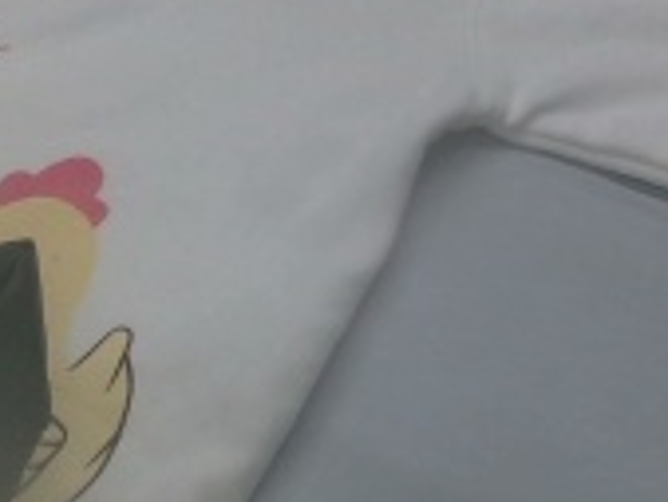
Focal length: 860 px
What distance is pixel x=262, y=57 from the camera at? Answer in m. 0.227
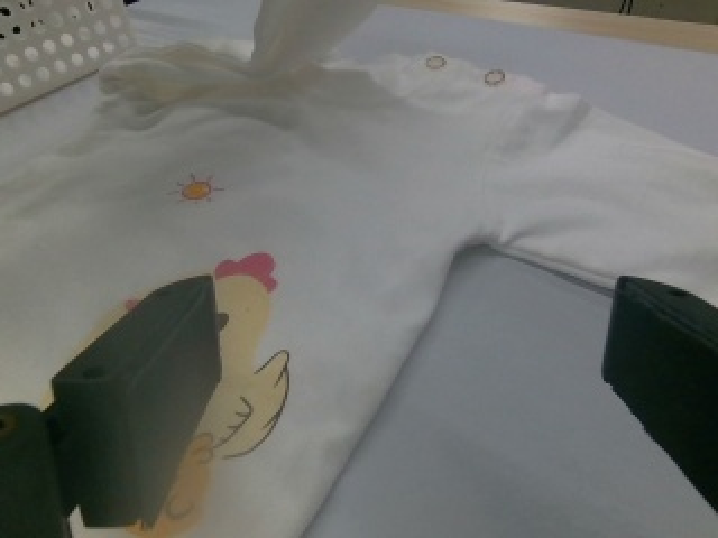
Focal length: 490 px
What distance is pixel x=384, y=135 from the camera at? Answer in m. 0.269
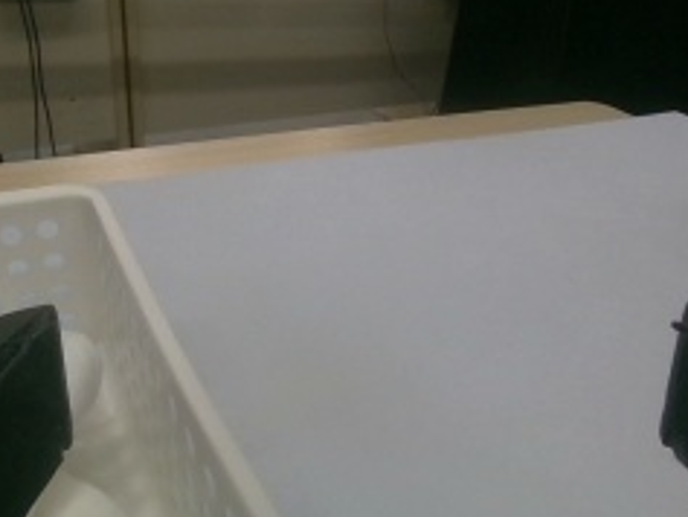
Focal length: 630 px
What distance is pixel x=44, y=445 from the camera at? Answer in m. 0.078
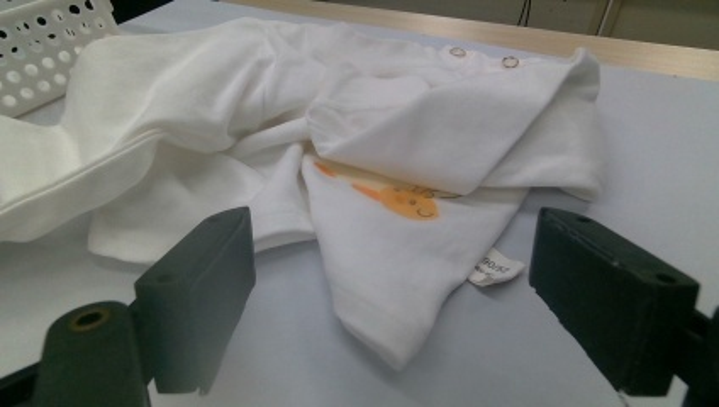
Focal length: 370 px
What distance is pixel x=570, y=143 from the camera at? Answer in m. 0.195
